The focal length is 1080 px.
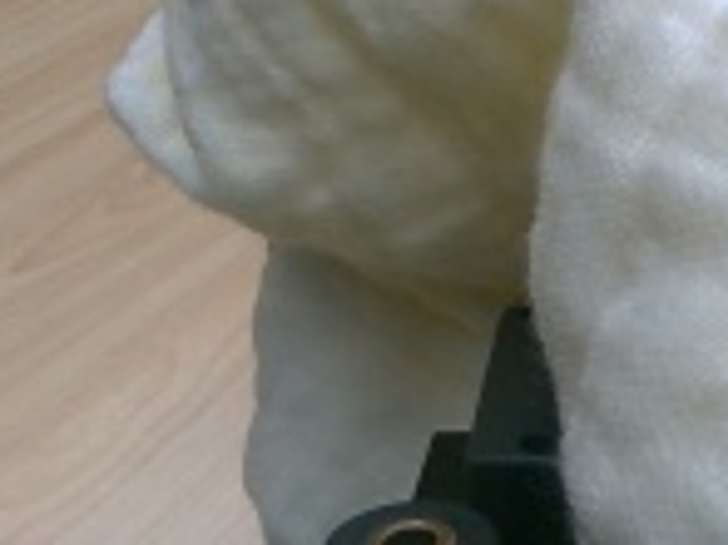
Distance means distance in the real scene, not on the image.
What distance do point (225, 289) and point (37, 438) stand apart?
3.13 inches

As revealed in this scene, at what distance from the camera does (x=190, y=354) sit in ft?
1.205

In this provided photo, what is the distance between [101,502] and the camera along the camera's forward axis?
12.85 inches

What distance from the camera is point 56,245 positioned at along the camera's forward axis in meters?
0.398

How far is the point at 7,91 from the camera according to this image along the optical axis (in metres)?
0.454

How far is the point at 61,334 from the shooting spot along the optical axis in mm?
370

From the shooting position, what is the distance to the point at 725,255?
0.213 ft

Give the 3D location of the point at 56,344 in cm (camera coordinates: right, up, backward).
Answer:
(-9.2, -2.4, -36.7)

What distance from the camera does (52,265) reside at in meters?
0.391

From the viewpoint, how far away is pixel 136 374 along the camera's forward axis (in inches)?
14.16

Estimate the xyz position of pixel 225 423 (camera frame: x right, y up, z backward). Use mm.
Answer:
(-41, -47, -347)

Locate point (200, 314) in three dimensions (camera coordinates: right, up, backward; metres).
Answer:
(-0.051, -0.015, -0.379)

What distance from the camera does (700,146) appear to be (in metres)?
0.066
